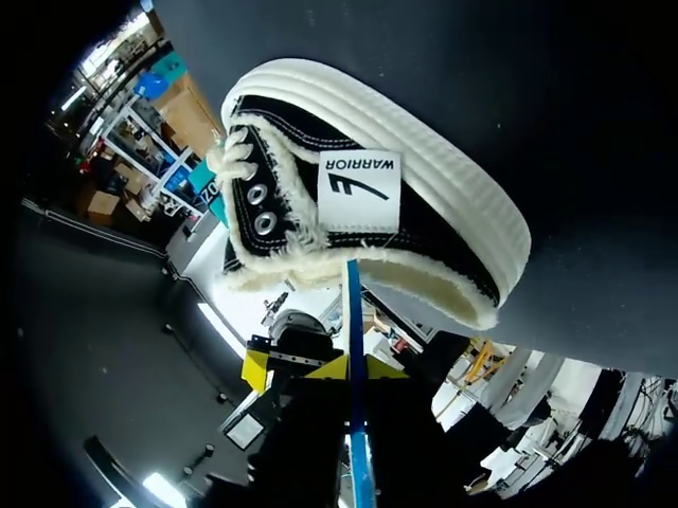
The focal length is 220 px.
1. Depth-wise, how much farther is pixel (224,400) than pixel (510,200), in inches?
105.5 inches
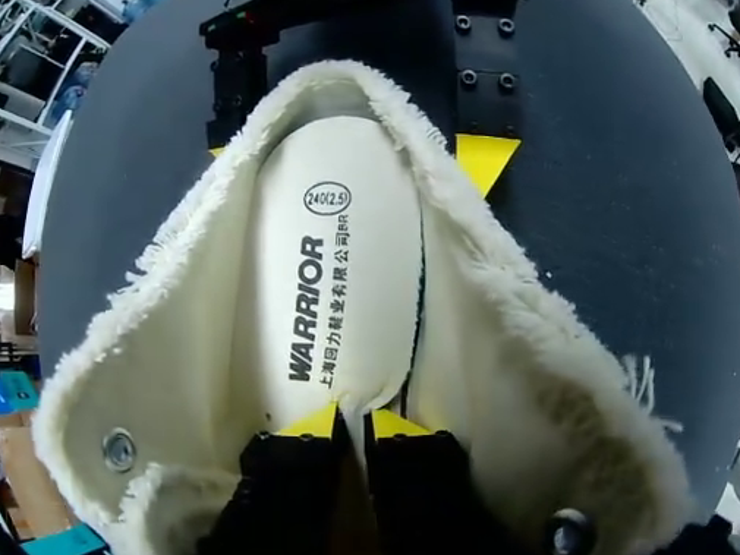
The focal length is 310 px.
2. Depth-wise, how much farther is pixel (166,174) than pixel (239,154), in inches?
2.8 inches
